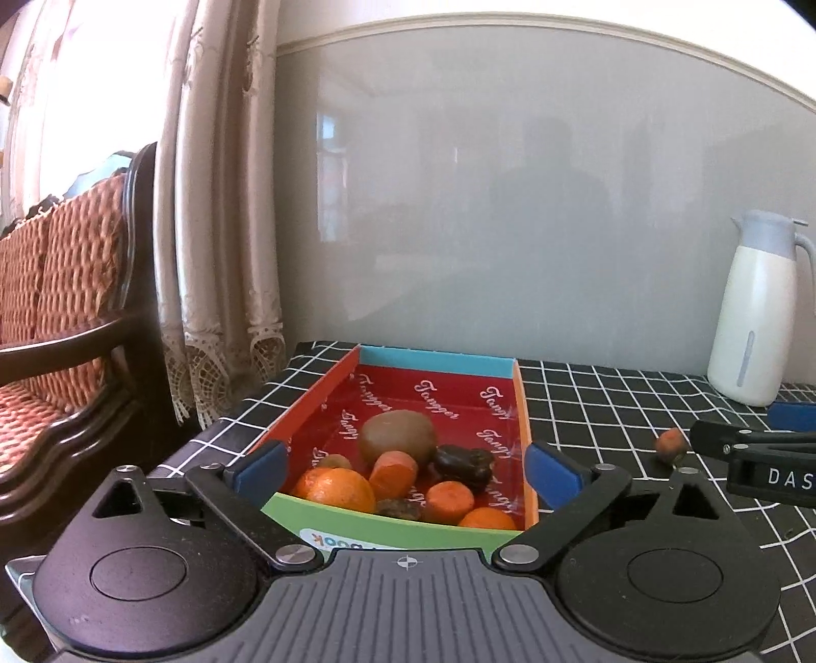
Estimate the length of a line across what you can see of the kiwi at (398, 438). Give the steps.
Physical span: about 5.7 cm
Opposite edges: (359, 436), (437, 440)
Span in the image = sqrt((437 - 359)^2 + (440 - 436)^2) = 78 px
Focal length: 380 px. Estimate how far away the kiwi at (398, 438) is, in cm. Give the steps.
Depth = focal length * physical span / span in the image = 380 * 5.7 / 78 = 27.8 cm
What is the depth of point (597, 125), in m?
0.42
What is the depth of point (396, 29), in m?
0.44
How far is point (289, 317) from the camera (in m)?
0.63
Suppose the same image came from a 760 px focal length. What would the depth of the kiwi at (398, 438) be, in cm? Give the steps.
Depth = focal length * physical span / span in the image = 760 * 5.7 / 78 = 55.5 cm
